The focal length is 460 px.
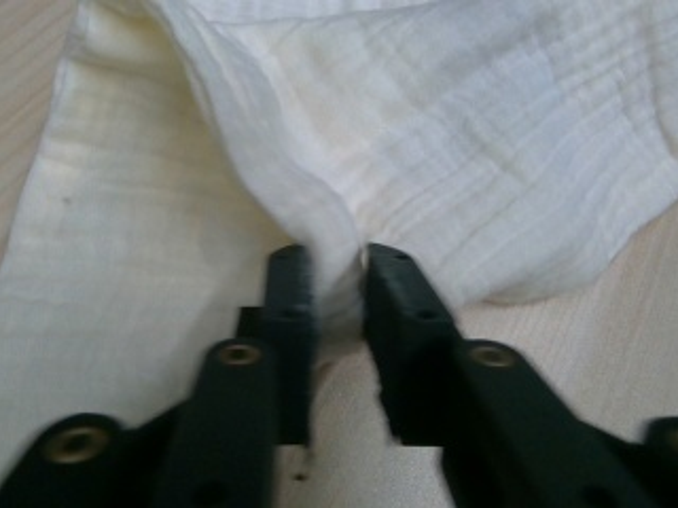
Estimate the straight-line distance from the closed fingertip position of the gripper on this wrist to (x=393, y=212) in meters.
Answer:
0.026

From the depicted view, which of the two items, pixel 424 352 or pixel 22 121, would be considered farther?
pixel 22 121

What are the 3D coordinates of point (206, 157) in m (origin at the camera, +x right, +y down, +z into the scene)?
(-0.037, -0.027, 0.123)

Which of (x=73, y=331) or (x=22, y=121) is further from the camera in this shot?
(x=22, y=121)

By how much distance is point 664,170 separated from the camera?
0.163 meters

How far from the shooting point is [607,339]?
0.467ft

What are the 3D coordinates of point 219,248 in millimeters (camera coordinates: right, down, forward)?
(-30, -1, 112)

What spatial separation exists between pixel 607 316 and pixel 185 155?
132 millimetres

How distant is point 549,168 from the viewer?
145mm

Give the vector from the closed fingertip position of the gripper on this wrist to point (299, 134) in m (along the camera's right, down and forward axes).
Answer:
(-0.011, -0.042, 0.022)

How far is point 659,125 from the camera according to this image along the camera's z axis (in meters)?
0.172

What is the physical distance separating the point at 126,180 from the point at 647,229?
0.159m

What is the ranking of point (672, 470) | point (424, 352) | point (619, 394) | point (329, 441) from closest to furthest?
point (672, 470) → point (424, 352) → point (329, 441) → point (619, 394)

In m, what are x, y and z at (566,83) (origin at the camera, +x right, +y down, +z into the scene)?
(0.080, -0.060, 0.169)

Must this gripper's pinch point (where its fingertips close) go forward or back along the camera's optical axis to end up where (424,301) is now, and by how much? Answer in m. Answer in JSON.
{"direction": "back", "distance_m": 0.032}

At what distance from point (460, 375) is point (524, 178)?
0.090 m

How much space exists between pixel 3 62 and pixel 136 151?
0.063 meters

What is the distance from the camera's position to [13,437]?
8.4 cm

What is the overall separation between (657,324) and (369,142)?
0.338 ft

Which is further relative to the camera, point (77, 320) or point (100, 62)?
point (100, 62)

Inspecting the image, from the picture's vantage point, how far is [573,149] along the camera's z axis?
15.4cm

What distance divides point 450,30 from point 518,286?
0.098m

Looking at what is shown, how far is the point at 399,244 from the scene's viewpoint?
0.122m

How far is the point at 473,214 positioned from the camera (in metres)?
0.129

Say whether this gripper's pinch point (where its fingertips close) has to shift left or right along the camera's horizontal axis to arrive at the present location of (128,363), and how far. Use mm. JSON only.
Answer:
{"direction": "left", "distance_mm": 44}

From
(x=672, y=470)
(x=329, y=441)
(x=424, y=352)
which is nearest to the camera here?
(x=672, y=470)

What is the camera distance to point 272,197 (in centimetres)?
11.2
